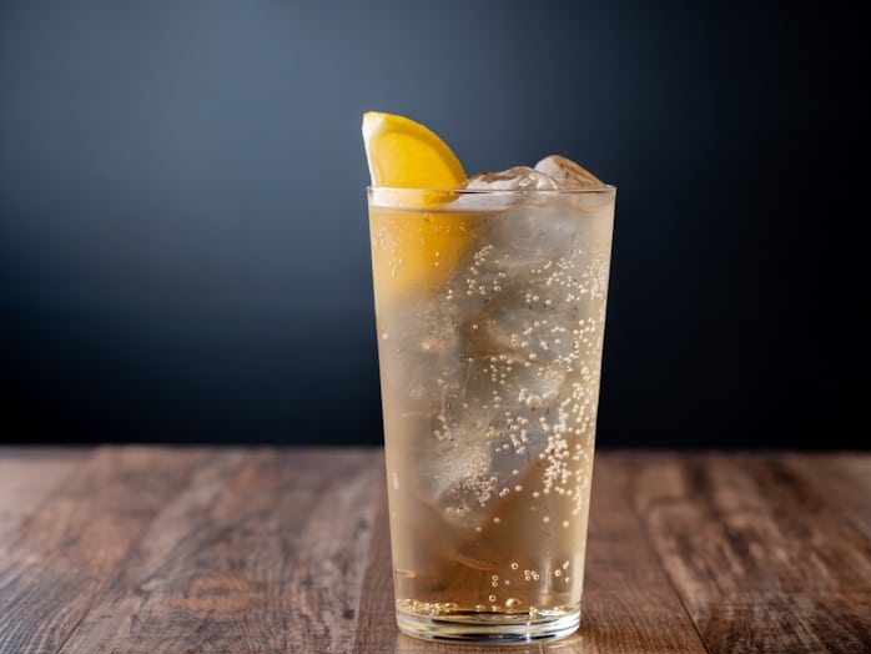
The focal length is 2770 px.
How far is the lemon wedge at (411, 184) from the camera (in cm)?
88.4
